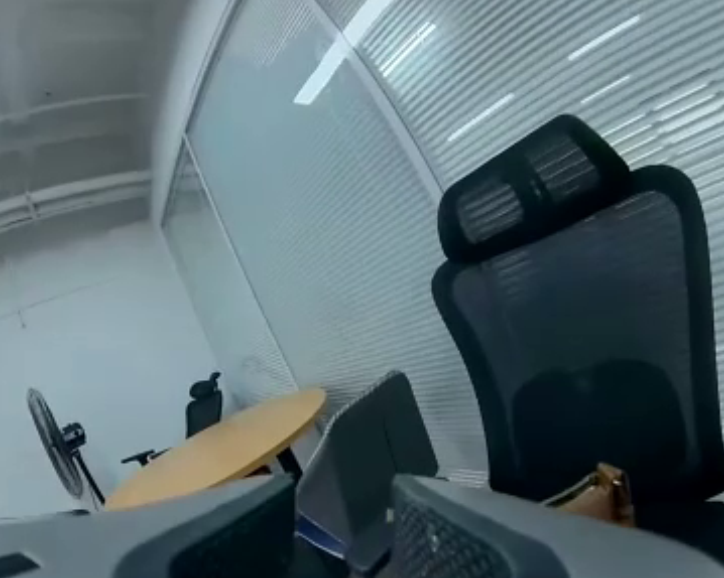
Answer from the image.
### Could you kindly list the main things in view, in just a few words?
Office chairs, table, fan, glass partition, blinds

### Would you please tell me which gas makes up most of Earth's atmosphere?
Nitrogen makes up most of Earth's atmosphere.

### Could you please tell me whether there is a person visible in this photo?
No, nobody is visible.

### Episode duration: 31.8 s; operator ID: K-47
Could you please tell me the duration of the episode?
The episode lasted 31.8 seconds.

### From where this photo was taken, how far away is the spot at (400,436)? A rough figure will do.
29 in

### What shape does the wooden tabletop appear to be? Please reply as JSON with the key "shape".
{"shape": "round"}

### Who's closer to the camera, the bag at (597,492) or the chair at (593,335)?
the bag

